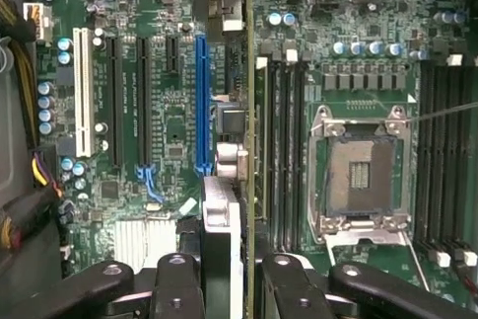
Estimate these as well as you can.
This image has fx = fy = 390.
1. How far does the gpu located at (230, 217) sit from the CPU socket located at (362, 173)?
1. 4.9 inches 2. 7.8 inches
2
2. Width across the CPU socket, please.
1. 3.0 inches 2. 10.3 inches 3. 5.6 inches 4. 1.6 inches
1
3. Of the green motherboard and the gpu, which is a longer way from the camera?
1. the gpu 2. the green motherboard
2
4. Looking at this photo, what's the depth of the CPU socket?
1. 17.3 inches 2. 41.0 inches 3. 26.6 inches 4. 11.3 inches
4
